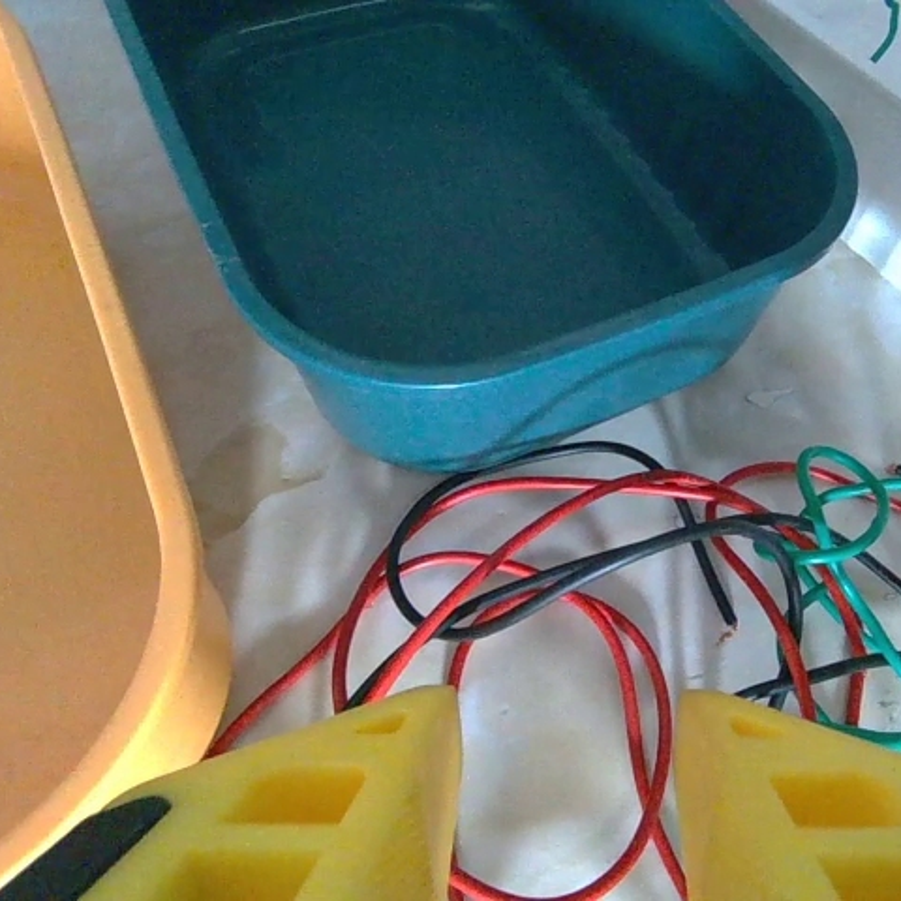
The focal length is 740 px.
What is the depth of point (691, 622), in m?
0.196
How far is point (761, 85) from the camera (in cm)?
21.2
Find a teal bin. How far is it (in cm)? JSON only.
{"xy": [505, 220], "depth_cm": 25.5}
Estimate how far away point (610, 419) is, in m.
0.224
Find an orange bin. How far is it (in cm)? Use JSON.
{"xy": [100, 629], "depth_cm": 18.1}
